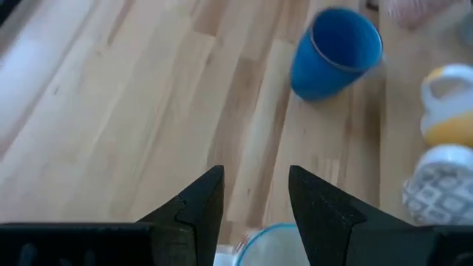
In the wrist cam view, is the handle seen at <459, 71> up or down from where the gripper points, and by how much?
up 3.4 centimetres

In this wrist-cam shot, is the blue mug seen at <338, 52> on the left or the right side of the fingers?
right

Along the approach axis, how far is the handle seen at <459, 71> ahead of the jaws?
14.7 centimetres

